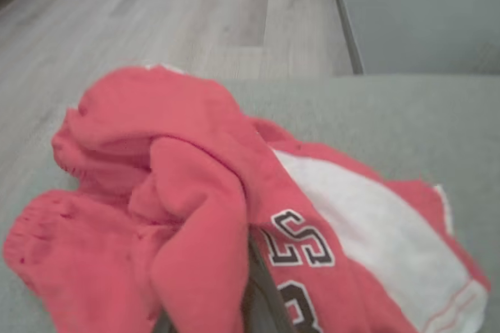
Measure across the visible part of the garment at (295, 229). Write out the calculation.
Actual size: about 21.6 cm
Edge pixels: (10, 229), (450, 229)
Size in the image = 450 - 10 = 440 px
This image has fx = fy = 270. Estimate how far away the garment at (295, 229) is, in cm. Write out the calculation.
Depth = focal length * actual size / size in the image = 270 * 21.6 / 440 = 13.3 cm
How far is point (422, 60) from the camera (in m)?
0.407
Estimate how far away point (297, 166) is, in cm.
13.0
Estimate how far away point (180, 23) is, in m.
1.122
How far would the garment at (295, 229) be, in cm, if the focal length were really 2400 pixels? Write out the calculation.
Depth = focal length * actual size / size in the image = 2400 * 21.6 / 440 = 117.8 cm
